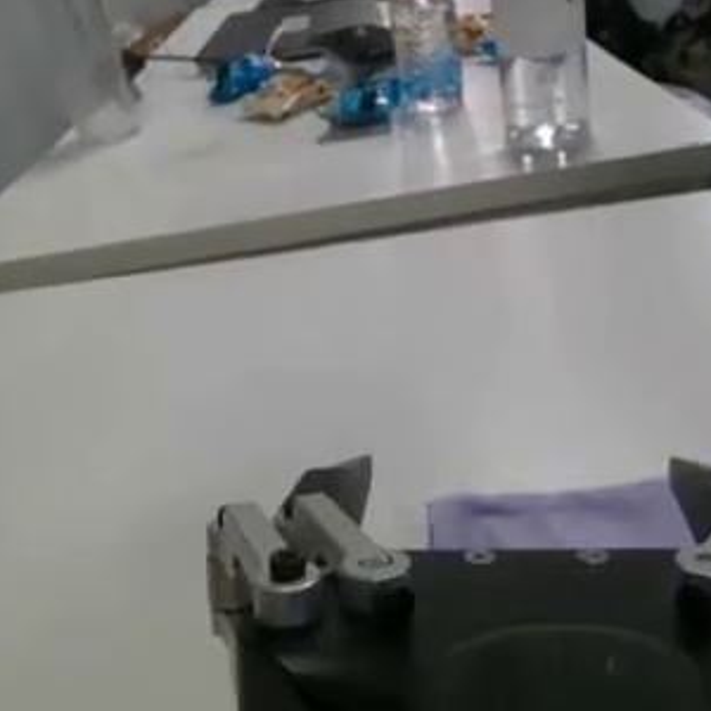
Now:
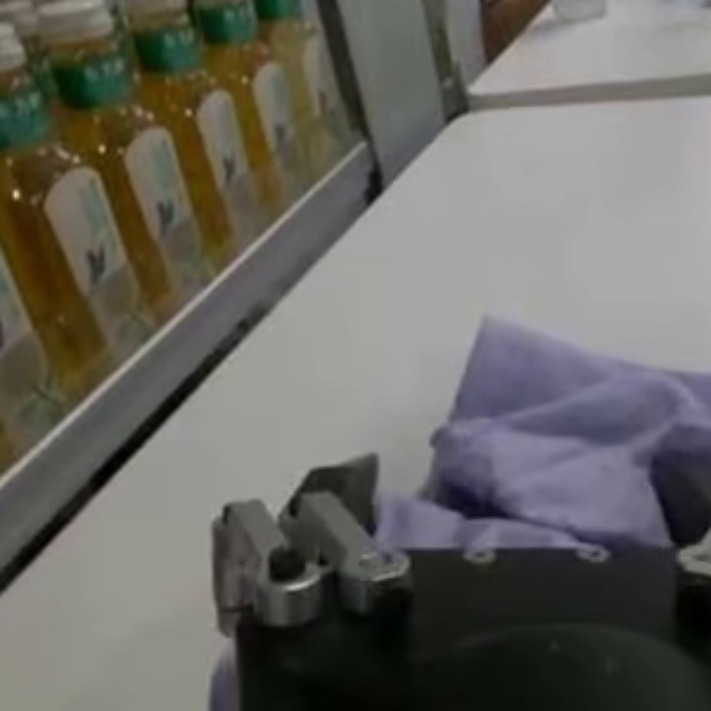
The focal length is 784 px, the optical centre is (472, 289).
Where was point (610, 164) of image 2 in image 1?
[36, 392]
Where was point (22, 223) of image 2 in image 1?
out of view
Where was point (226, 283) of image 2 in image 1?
out of view
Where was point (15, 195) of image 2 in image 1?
out of view
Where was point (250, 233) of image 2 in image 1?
out of view
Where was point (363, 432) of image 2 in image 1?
out of view
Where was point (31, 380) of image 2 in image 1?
out of view
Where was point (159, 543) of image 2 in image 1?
out of view
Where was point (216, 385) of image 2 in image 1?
out of view
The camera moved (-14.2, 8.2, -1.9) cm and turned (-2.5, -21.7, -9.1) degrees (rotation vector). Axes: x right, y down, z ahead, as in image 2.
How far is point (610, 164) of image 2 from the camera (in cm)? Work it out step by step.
Match in image 1: (36, 392)
Lens distortion: small
Corrected for the turn = (36, 392) rotated by (2.5, 21.7, 9.1) degrees = (364, 307)
Disparity in x = 364 - 610 = -246 px
Pixels from centre = 364 - 472 = -108 px
Depth = (focal length * move right - pixels from centre * move ahead) / disparity = (784 * (-14.2) - (-108) * (-1.9)) / (-246) = (-11132.8 - 205.2) / (-246) = -11338 / (-246) = 46.1 cm
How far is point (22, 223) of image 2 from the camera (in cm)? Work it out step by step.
Match in image 1: out of view, so can't triangulate
Estimated depth ≈ 41.6 cm
